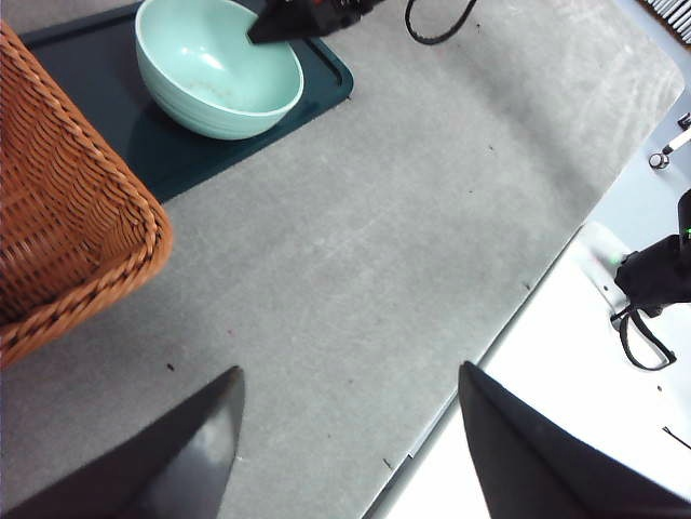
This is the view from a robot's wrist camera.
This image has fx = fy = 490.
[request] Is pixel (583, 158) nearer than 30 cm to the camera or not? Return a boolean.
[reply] false
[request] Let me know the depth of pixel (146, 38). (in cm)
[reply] Around 36.1 cm.
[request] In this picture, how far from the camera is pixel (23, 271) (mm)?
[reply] Close to 291 mm.
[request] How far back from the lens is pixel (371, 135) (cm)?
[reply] Depth: 46.7 cm.
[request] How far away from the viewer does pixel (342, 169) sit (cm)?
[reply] Depth: 43.5 cm.
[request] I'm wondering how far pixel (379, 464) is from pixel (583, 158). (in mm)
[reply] It's about 446 mm.
